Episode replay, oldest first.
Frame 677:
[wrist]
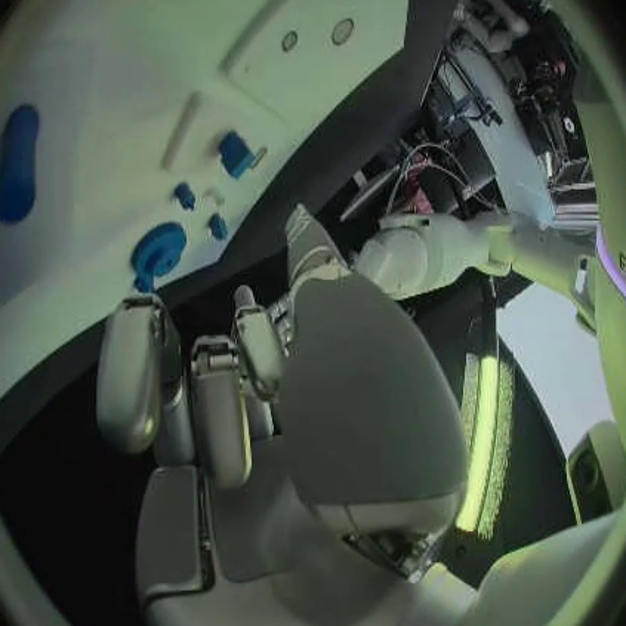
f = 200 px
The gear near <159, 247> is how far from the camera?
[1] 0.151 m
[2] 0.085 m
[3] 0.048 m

1

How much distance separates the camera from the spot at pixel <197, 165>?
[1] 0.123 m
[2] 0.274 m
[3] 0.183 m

1

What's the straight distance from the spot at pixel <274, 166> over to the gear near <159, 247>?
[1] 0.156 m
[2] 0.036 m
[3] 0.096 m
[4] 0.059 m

1

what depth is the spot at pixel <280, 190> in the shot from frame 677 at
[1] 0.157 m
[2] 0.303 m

2

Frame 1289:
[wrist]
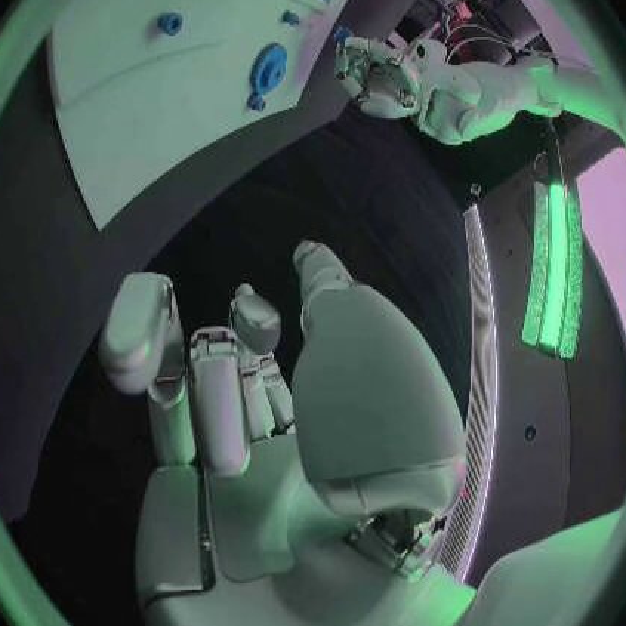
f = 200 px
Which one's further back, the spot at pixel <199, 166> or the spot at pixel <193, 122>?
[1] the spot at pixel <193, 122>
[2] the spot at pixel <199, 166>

2

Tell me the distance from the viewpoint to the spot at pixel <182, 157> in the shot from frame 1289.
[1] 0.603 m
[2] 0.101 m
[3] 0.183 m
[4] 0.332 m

3

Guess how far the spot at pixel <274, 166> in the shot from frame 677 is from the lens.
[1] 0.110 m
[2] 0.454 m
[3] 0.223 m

3

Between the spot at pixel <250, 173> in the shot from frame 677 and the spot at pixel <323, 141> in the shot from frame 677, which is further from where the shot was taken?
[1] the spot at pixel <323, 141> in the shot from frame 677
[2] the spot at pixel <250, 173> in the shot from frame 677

1

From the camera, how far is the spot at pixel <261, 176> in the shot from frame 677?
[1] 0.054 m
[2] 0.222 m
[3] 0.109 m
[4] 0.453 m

2

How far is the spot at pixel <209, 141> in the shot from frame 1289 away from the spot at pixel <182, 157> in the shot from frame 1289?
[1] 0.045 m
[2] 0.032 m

1

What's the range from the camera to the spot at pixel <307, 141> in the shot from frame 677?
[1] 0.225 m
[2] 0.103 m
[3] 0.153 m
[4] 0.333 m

1

